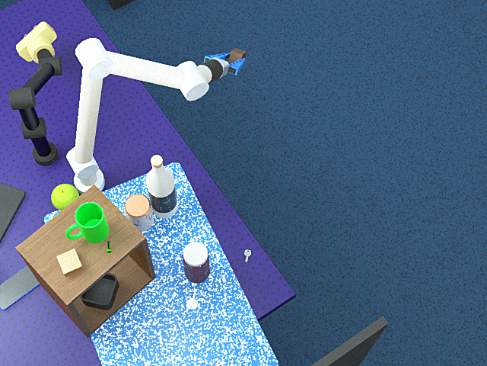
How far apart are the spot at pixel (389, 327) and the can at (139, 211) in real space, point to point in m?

Roughly 1.36 m.

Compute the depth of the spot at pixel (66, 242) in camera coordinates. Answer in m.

Roughly 1.94 m.

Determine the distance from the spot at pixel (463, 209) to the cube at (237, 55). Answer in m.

Roughly 1.58 m.

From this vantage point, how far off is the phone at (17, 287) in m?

Roughly 2.20 m.

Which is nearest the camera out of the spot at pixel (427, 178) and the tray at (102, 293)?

The tray at (102, 293).

